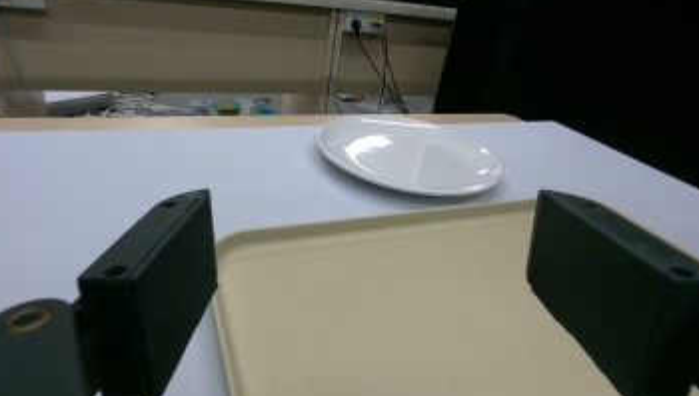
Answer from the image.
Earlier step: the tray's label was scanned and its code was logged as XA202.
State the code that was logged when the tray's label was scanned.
The logged code was XA202.

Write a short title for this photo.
Gripper Above a Tabletop

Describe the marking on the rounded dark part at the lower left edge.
A brownish ring around a hole

Given the surface at 280,191 and the surface at 180,75, return the one farther from the camera.
The surface at 180,75

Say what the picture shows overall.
Two dark gripper fingers frame an empty cream tray on a pale table, with a shiny white plate behind it and cables and a wall socket in the background.

Give me the depth of the white plate near 408,155. (in metres)
0.494 meters

Has the cream tray near 244,245 got more than 0.61 meters of space between it and the camera?
No

